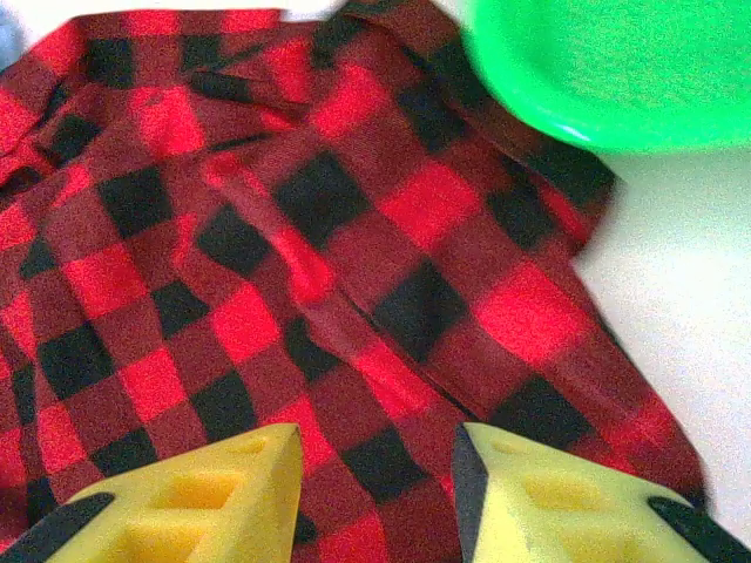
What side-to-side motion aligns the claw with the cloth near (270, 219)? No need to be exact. left 6 cm
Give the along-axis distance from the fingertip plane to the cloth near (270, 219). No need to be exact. 17 cm
